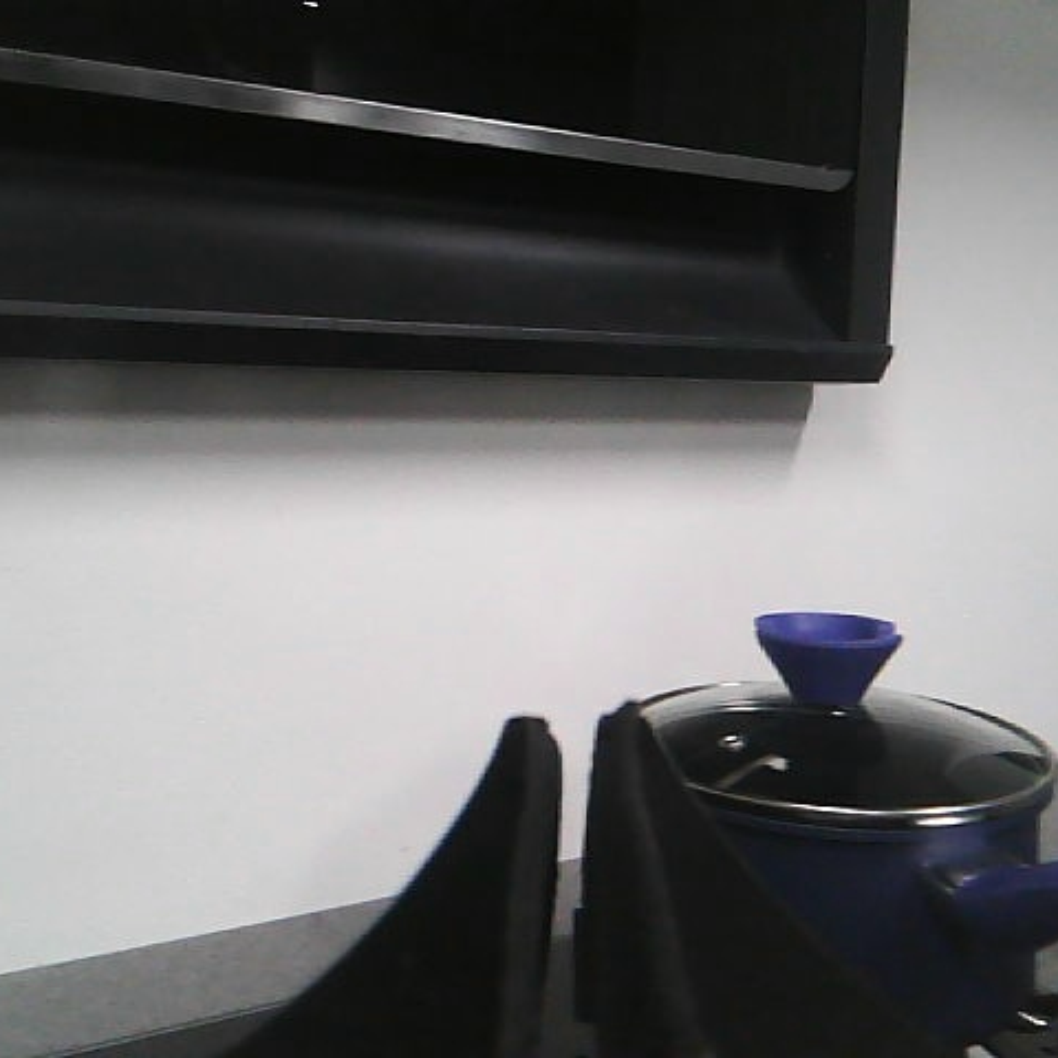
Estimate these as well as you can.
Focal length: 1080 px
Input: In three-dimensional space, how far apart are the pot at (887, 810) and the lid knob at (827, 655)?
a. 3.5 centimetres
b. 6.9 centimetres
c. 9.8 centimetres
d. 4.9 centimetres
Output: b
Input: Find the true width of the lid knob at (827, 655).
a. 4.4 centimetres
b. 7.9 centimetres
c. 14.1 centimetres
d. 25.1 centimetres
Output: a
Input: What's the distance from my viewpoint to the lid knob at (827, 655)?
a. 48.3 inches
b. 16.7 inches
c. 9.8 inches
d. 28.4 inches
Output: b
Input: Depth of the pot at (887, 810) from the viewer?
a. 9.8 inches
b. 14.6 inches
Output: b
